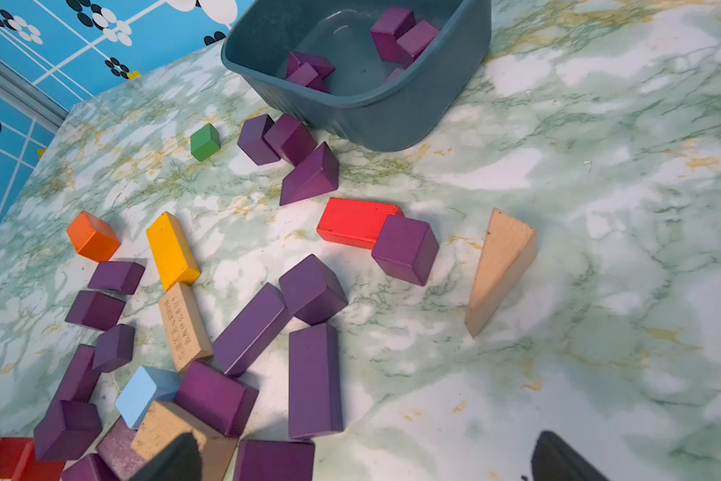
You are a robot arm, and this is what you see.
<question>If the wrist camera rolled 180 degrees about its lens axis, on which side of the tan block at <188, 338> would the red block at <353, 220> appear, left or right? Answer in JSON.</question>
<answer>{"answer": "left"}</answer>
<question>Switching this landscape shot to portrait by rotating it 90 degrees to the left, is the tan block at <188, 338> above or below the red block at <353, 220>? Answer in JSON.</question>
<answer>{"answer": "below"}</answer>
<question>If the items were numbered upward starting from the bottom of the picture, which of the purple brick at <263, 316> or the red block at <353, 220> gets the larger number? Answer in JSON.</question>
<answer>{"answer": "the red block"}</answer>
